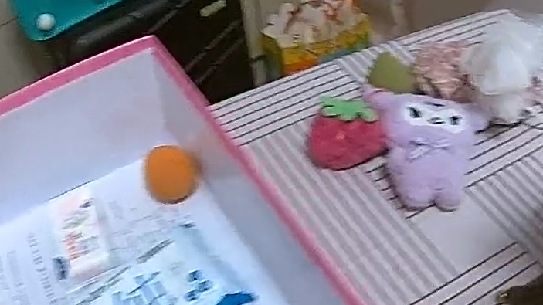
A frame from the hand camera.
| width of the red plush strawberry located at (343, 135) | 5.8 cm |
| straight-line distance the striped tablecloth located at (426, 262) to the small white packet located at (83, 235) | 24.2 cm |
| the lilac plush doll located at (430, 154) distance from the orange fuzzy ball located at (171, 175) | 18.9 cm |
